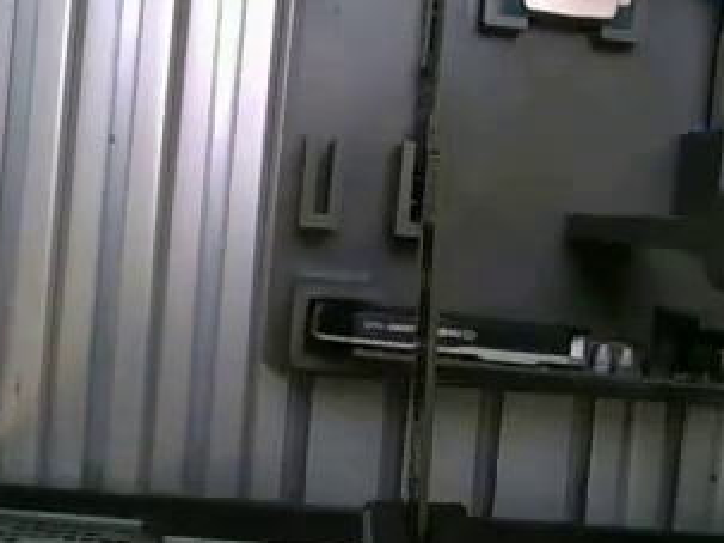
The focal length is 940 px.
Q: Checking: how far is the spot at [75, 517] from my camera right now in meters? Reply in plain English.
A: Around 0.363 m.
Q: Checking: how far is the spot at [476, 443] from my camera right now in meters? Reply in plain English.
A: Around 0.392 m.
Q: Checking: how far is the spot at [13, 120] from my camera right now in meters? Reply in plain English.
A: Around 0.364 m.
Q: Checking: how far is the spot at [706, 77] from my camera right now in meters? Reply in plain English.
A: Around 0.386 m.
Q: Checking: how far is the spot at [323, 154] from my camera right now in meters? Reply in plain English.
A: Around 0.368 m.
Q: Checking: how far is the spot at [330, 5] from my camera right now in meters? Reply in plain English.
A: Around 0.368 m.
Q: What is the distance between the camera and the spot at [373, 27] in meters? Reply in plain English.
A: I'd estimate 0.370 m.
